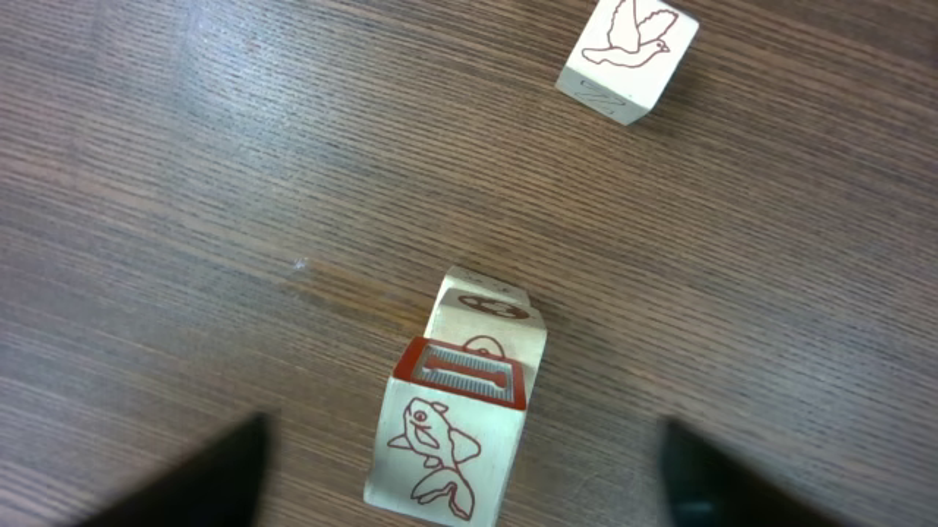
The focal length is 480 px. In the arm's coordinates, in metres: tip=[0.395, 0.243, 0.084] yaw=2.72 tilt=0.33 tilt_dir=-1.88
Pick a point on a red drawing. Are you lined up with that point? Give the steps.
Red drawing: at (431, 436)
Where the gripper would land: (464, 423)
Error right in the picture ≈ -0.007 m
Error up in the picture ≈ -0.003 m
Picture right, in the arm's axes = (cos(yaw), sin(yaw)) = (cos(2.72), sin(2.72)) = (-0.912, 0.409)
Picture up, in the arm's axes = (-sin(yaw), cos(yaw)) = (-0.409, -0.912)
Move = error right × picture right + error up × picture up = -0.007 × (-0.912, 0.409) + (-0.003) × (-0.409, -0.912) = (0.008, 0.000) m
New position = tip + move = (0.395, 0.243) + (0.008, 0.000) = (0.403, 0.243) m
Distance to move = √(0.008² + 0.000²) = 0.008 m
Lined up (within 0.02 m)? 0.008 < 0.02, so yes
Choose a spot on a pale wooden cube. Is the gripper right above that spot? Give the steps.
Pale wooden cube: at (636, 37)
Where the gripper would land: (464, 423)
Error right in the picture ≈ 0.049 m
Error up in the picture ≈ 0.098 m
Picture right, in the arm's axes = (cos(yaw), sin(yaw)) = (cos(2.72), sin(2.72)) = (-0.912, 0.409)
Picture up, in the arm's axes = (-sin(yaw), cos(yaw)) = (-0.409, -0.912)
Move = error right × picture right + error up × picture up = 0.049 × (-0.912, 0.409) + 0.098 × (-0.409, -0.912) = (-0.085, -0.069) m
New position = tip + move = (0.395, 0.243) + (-0.085, -0.069) = (0.310, 0.174) m
Distance to move = √((-0.085)² + (-0.069)²) = 0.109 m
Lined up (within 0.02 m)? 0.109 ≥ 0.02, so no
